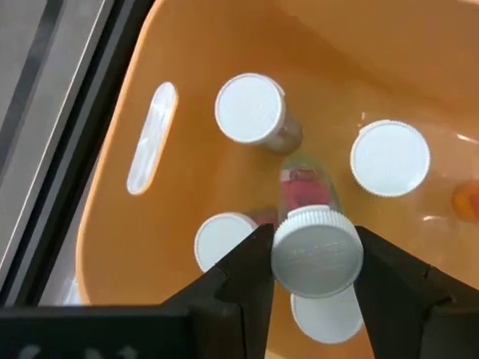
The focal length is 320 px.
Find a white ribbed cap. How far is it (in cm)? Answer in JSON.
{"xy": [248, 103], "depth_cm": 12.3}
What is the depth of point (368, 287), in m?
0.088
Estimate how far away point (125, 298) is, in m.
0.125
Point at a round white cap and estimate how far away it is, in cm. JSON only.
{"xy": [317, 249], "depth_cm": 9.0}
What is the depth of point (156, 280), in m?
0.137
